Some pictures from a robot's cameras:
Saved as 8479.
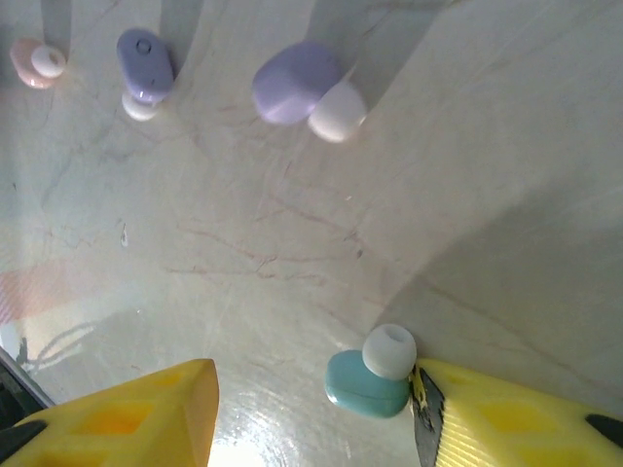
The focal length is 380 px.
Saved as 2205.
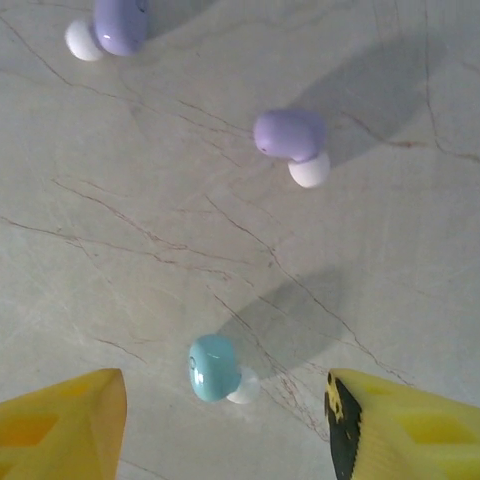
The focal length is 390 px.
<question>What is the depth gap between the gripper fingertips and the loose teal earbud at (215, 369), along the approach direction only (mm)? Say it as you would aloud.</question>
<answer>twenty-four millimetres</answer>
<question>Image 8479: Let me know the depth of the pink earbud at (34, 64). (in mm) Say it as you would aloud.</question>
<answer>one hundred sixty-two millimetres</answer>
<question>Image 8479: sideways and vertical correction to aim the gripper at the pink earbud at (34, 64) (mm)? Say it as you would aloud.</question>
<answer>left one hundred nineteen millimetres and up sixty-six millimetres</answer>
